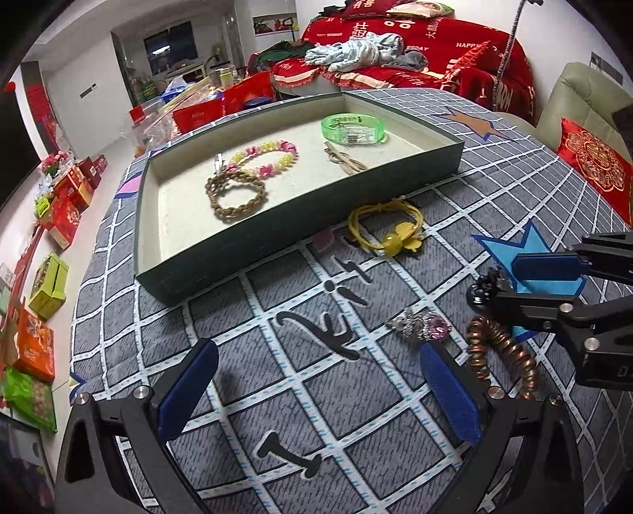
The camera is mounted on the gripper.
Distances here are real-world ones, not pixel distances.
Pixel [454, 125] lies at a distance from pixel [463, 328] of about 35 cm.
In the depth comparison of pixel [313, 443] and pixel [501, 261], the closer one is pixel [313, 443].
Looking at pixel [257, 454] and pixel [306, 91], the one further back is pixel [306, 91].
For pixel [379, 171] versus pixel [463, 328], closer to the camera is pixel [463, 328].
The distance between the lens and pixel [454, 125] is 30 cm.
